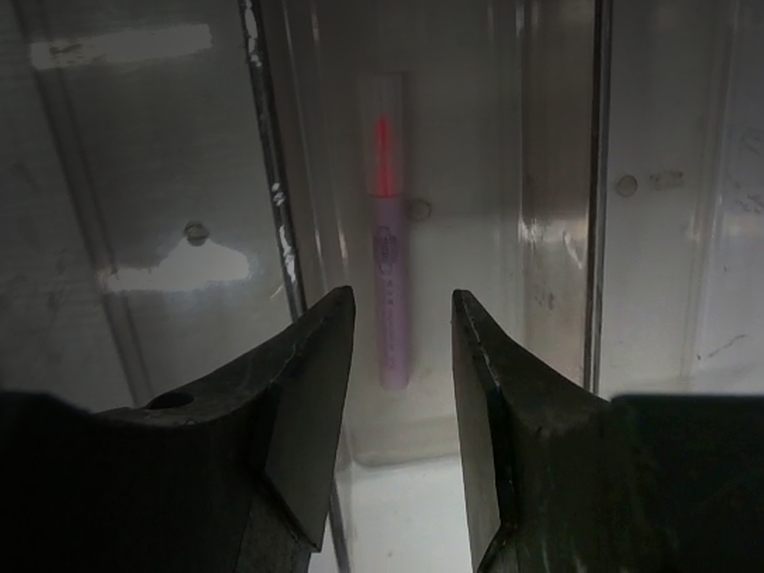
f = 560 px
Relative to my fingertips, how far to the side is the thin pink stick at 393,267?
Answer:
To be in line with the thin pink stick at 393,267, the fingertips should slide 0.5 centimetres to the left.
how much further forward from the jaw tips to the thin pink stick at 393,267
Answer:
Counting only the direction the gripper points, the thin pink stick at 393,267 is ahead of the jaw tips by 4.0 centimetres.
